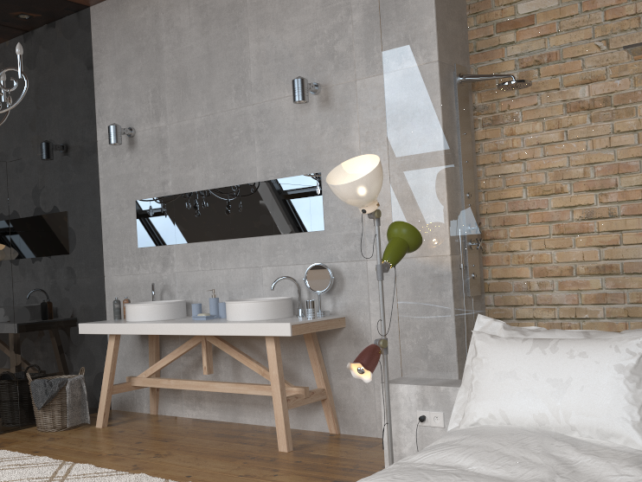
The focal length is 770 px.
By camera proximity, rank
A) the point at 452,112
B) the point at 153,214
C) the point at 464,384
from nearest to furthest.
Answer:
the point at 464,384 < the point at 452,112 < the point at 153,214

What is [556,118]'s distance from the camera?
344 centimetres

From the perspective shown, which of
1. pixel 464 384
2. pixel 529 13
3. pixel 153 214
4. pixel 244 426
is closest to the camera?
pixel 464 384

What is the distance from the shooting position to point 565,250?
11.2 feet

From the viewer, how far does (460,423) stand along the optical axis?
9.98 ft

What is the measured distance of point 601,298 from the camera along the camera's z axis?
333 cm

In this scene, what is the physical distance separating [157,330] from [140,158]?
1.59m

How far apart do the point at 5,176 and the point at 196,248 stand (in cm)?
153

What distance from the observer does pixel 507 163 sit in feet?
11.7

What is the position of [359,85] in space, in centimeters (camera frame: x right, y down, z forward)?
(24, -97, 481)

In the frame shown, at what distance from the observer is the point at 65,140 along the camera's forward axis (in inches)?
241

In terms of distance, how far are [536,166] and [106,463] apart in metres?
2.93

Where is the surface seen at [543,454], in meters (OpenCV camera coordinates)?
(0.73, 0.70, 2.54)

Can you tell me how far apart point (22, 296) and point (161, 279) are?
1031 mm

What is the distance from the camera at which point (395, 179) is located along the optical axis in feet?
12.9

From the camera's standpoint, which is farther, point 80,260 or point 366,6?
point 80,260

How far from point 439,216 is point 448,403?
2.96 ft

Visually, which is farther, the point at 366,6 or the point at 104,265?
the point at 104,265

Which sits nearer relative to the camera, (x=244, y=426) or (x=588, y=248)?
(x=588, y=248)

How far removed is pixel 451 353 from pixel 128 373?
10.8 ft

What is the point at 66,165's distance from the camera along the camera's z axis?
6109mm

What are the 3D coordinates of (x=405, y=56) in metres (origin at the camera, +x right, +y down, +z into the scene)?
(0.42, -0.93, 3.89)

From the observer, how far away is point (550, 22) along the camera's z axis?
11.3 feet
